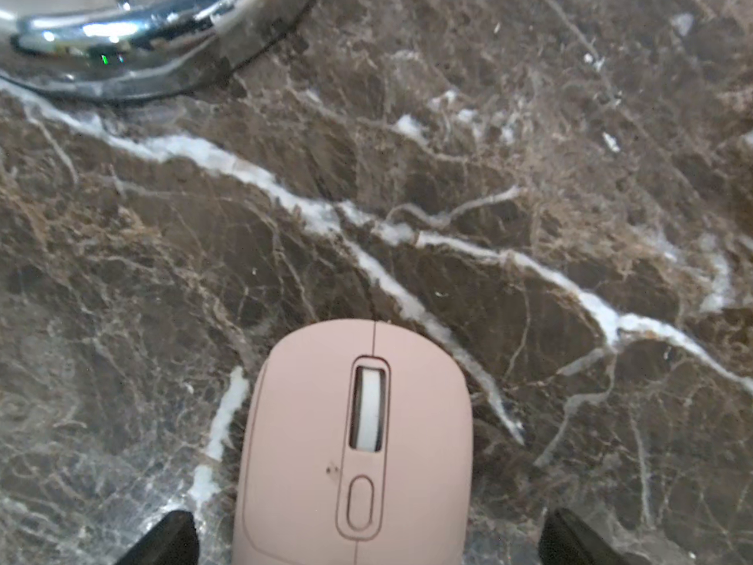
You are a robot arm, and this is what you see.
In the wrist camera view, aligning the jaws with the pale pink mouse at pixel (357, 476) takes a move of 0.2 cm to the left and 1.4 cm up.
